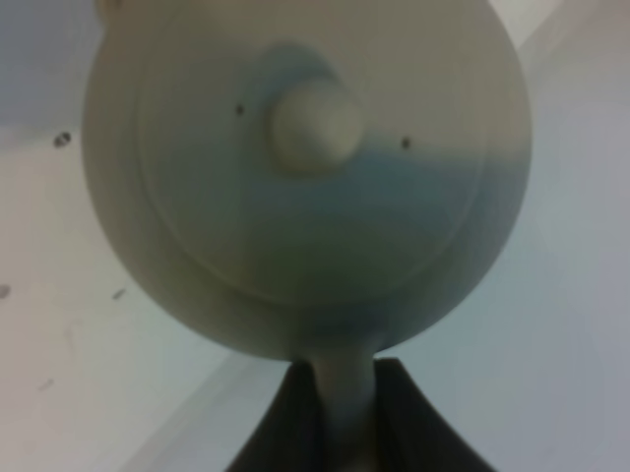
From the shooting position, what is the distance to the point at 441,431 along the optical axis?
8.8 centimetres

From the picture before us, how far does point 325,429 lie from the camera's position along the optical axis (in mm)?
100

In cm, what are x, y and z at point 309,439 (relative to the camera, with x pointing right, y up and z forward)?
(-0.1, -3.0, 8.9)

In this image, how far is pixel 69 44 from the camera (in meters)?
0.169

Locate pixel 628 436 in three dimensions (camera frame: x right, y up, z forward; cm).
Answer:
(23.5, -14.7, 44.7)

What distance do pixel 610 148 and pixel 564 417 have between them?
20.5 cm

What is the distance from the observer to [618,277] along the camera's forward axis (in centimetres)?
44.7

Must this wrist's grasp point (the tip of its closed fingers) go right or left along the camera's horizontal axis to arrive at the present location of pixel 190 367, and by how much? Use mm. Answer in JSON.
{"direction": "left", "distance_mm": 92}

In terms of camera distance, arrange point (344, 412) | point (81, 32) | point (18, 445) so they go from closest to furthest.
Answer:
point (344, 412) < point (81, 32) < point (18, 445)

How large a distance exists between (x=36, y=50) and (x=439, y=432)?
0.145 m

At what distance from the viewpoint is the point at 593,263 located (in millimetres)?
448

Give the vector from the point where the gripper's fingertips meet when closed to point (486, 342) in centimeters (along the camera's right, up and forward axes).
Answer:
(12.7, -4.8, 33.3)

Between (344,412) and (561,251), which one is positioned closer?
(344,412)

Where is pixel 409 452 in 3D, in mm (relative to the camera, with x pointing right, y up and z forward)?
(13, -29, 83)

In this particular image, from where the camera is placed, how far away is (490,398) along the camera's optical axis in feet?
1.496

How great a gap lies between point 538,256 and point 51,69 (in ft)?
1.233

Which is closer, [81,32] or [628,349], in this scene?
[81,32]

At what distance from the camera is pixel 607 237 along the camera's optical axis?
0.447 m

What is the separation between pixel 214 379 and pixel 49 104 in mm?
327

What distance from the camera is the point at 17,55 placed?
0.527 feet

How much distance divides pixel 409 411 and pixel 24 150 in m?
0.151

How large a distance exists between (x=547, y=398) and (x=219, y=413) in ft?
0.843

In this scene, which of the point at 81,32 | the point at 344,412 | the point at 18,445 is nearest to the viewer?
the point at 344,412

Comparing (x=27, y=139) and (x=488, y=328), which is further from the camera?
(x=488, y=328)

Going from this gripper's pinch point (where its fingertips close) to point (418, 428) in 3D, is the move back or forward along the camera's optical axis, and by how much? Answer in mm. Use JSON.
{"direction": "back", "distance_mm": 31}

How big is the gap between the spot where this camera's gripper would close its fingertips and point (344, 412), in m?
0.020

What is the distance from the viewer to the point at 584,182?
1.470ft
